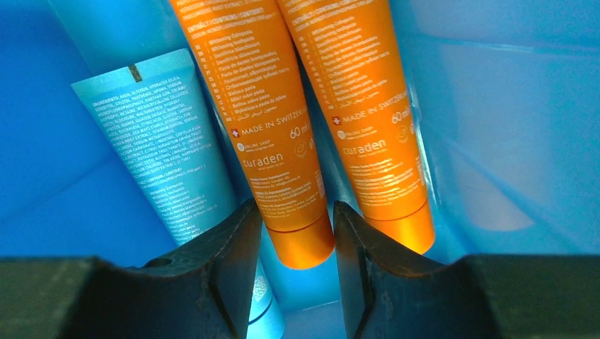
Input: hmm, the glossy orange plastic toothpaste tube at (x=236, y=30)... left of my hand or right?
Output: left
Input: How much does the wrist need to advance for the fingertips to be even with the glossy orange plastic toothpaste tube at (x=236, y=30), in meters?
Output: 0.013 meters
